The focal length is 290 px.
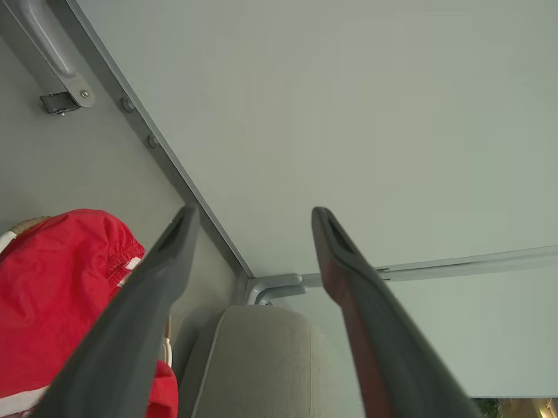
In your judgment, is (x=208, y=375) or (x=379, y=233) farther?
(x=379, y=233)

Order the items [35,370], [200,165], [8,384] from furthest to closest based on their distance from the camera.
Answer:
[200,165] → [35,370] → [8,384]

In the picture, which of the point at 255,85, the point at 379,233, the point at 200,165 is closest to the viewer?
the point at 255,85

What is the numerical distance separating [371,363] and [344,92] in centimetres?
54.8

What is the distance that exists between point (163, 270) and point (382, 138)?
593 millimetres

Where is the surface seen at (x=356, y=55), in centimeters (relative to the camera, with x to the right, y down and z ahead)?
(13.4, -26.6, 49.3)

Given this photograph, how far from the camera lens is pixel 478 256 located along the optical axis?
0.791 m

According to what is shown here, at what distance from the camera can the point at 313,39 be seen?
1.582 ft

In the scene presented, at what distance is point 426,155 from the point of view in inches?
24.02

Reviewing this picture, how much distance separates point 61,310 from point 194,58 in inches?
18.62

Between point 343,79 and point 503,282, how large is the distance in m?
0.737

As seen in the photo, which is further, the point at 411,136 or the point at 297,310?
the point at 297,310

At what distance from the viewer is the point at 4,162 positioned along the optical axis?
0.382 m

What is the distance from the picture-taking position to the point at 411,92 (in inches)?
20.71

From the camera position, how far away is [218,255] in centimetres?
92.9

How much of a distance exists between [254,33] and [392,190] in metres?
0.447

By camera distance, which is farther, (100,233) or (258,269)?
(258,269)

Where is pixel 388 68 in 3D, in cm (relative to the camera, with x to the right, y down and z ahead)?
(19.1, -24.5, 50.3)

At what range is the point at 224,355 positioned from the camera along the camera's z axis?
0.596 m

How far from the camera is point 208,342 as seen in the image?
637 mm

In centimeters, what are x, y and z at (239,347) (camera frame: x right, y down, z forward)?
(-8.2, 29.3, 60.0)

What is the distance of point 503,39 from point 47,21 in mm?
723

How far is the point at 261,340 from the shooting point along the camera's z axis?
0.601m
